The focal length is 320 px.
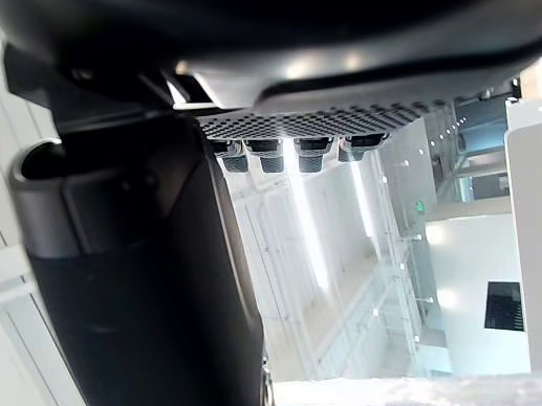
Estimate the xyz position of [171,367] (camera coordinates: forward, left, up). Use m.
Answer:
(0.057, 0.018, -0.030)

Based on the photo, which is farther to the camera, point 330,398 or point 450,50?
point 330,398

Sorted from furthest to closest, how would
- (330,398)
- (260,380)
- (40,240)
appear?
(330,398) > (260,380) > (40,240)

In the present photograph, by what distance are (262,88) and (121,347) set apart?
0.06 m

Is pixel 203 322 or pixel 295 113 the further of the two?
pixel 295 113

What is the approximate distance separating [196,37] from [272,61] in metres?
0.01

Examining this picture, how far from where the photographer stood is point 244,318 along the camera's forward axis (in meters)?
0.07

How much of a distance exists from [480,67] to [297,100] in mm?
38

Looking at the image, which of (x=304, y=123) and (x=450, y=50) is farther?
(x=304, y=123)

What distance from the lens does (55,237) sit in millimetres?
50

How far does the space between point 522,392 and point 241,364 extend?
0.304 feet

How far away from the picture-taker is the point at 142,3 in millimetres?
50

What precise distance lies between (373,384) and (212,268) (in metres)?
0.08

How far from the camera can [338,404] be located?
105mm

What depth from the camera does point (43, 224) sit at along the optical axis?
0.05 m

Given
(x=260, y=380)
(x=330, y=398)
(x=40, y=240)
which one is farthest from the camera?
(x=330, y=398)

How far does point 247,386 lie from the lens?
7.1 centimetres

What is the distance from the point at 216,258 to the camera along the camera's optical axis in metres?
0.06

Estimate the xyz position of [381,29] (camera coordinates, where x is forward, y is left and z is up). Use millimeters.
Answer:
(59, -20, 32)

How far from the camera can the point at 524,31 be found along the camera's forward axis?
0.06 m

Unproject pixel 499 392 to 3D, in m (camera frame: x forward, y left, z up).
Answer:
(0.097, -0.073, -0.060)

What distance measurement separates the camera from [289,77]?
0.214 ft

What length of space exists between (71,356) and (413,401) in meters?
0.10
